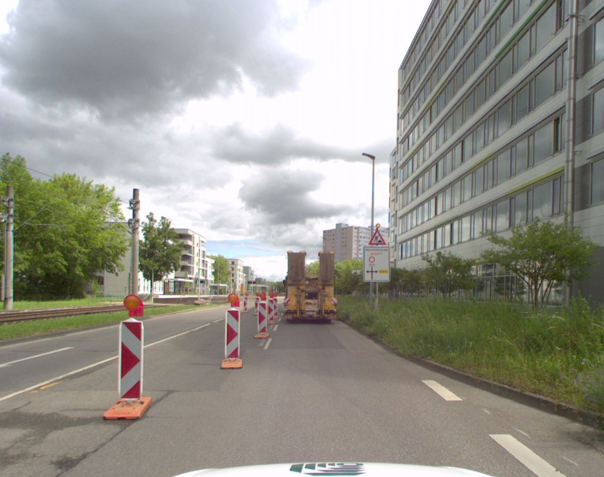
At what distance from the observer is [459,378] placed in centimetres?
750

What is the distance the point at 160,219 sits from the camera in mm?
76733

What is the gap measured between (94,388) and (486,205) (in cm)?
3105

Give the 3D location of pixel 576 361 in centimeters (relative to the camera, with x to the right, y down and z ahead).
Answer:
(365, 161, 566)

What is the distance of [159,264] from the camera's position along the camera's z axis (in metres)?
72.6

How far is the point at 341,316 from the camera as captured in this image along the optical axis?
936 inches

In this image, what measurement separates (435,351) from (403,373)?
1.43 m

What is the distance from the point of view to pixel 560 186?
77.2 feet

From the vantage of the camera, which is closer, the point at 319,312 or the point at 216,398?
the point at 216,398

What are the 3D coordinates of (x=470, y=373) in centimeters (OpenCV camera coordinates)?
(287, 225, 728)

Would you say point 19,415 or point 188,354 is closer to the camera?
point 19,415

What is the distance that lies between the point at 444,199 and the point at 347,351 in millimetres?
33987

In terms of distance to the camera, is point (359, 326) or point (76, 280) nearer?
point (359, 326)

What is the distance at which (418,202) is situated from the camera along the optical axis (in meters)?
50.8

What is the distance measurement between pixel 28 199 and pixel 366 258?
43.3 metres

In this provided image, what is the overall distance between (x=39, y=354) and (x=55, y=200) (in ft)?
171

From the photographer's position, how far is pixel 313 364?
9.21 metres

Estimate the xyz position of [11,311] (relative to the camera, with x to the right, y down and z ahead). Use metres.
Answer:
(-18.93, 4.81, 30.04)

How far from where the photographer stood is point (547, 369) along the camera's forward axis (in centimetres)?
617

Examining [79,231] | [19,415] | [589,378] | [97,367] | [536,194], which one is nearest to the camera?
[589,378]

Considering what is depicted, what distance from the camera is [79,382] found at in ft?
25.0

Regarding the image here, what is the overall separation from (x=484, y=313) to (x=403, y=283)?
19339mm

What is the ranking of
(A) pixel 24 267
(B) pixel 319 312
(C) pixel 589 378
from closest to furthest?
(C) pixel 589 378 < (B) pixel 319 312 < (A) pixel 24 267
